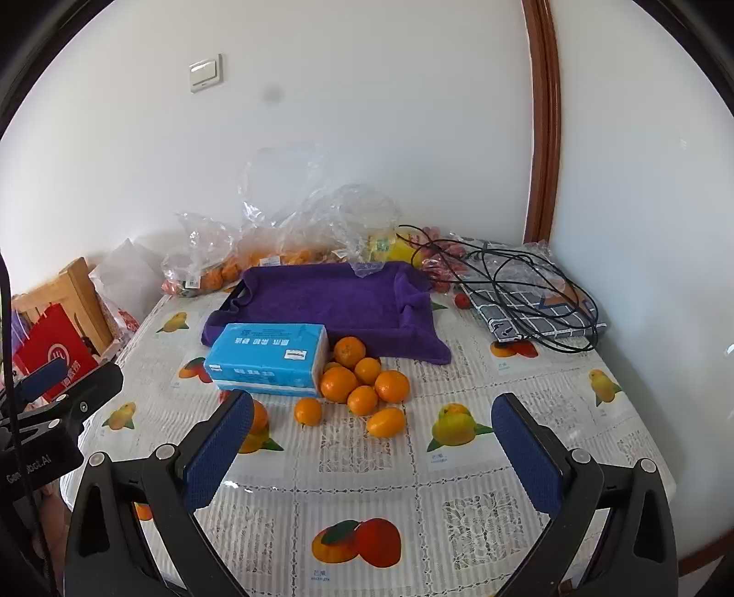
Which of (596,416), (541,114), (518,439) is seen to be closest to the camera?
(518,439)

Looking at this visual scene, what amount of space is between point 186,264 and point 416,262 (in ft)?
1.61

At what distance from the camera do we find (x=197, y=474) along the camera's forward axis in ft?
0.20

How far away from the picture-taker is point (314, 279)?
0.57 metres

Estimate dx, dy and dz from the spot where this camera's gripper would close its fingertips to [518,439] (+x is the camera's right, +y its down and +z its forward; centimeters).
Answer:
(5.0, 0.8, -4.7)

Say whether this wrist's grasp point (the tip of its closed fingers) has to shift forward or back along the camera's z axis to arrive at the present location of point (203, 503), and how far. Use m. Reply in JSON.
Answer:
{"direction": "back", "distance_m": 0.070}

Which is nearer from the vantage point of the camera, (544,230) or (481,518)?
(481,518)

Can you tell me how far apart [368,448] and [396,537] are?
105 mm

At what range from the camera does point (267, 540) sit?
194mm

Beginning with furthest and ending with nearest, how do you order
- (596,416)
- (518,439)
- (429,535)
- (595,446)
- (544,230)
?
(544,230) > (596,416) > (595,446) > (429,535) > (518,439)

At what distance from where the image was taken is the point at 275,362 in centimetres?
31.8

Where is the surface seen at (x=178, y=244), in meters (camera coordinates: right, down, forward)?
(-0.557, -0.197, 0.656)

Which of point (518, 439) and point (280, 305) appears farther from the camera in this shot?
point (280, 305)

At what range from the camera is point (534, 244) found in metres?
0.59

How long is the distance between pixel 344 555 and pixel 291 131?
0.74 meters

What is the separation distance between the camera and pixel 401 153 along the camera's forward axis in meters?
0.57

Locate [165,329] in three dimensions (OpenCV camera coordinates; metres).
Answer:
(-0.427, 0.034, 0.469)

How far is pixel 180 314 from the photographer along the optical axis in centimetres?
50.7

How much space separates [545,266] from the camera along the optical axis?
1.777 feet

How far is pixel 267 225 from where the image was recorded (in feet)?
1.32

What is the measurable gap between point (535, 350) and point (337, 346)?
0.981ft

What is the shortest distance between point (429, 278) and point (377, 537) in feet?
1.36

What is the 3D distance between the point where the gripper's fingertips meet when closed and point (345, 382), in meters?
0.20

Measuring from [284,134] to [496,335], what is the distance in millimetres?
600

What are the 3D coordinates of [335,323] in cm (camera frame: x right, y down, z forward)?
(-5.9, 1.8, 45.5)

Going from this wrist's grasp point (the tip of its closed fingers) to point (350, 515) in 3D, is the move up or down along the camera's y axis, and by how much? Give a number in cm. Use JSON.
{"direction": "down", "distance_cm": 15.9}

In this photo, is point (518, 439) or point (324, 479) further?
point (324, 479)
